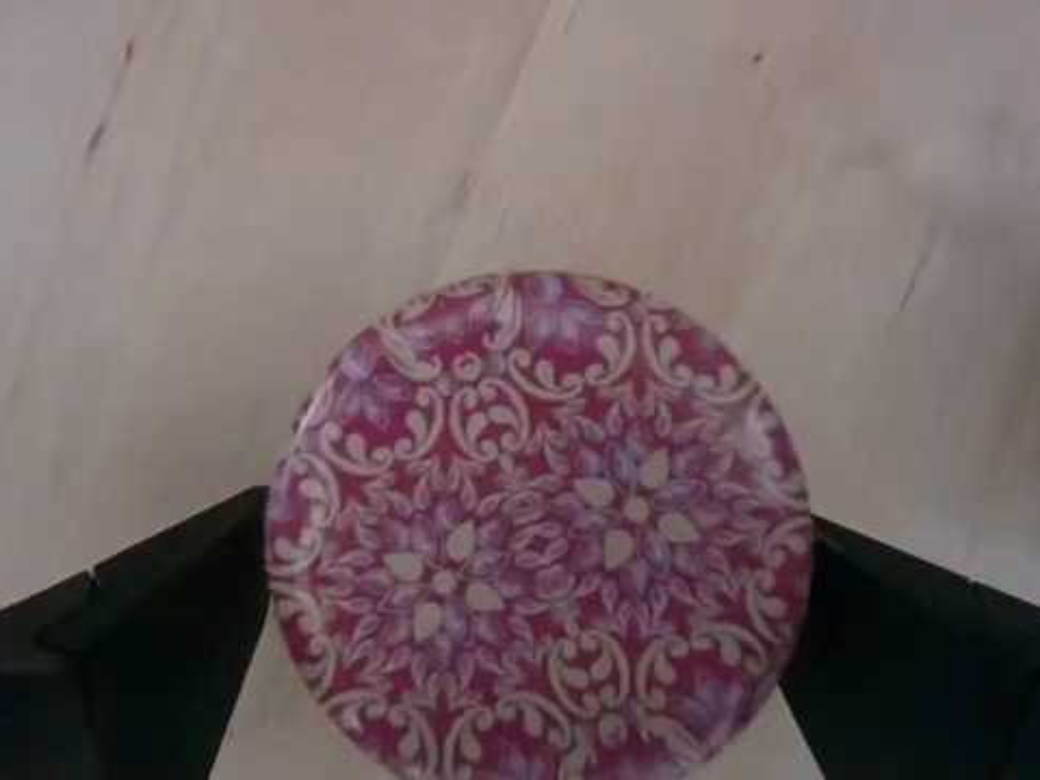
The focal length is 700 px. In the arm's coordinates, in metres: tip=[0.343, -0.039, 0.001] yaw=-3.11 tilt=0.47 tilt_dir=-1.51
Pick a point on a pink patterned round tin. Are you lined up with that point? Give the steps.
Pink patterned round tin: pixel (542, 503)
Going straight down, the gripper lands at: (500, 520)
Gap right in the picture: about 0.002 m
Gap up in the picture: about 0.004 m
Picture right, in the arm's axes = (cos(yaw), sin(yaw)) = (cos(-3.11), sin(-3.11)) = (-1.000, -0.032)
Picture up, in the arm's axes = (-sin(yaw), cos(yaw)) = (0.032, -1.000)
Move = gap right * picture right + gap up * picture up = 0.002 * (-1.000, -0.032) + 0.004 * (0.032, -1.000) = (-0.002, -0.004) m
Goal = tip + move = (0.343, -0.039) + (-0.002, -0.004) = (0.341, -0.043) m
Distance to move = sqrt((-0.002)^2 + (-0.004)^2) = 0.004 m
Lined up (within 0.02 m)? 0.004 < 0.02, so yes
